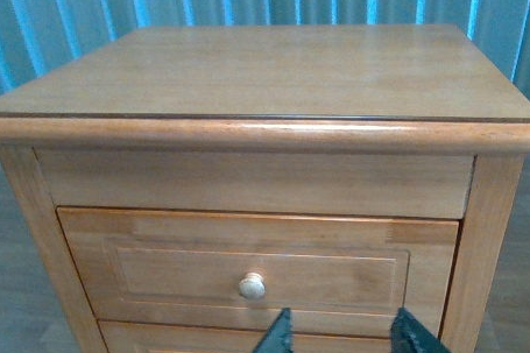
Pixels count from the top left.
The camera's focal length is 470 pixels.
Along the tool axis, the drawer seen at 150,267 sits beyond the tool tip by 29.6 centimeters.
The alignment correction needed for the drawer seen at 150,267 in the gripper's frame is 15.3 centimeters left and 20.5 centimeters down.
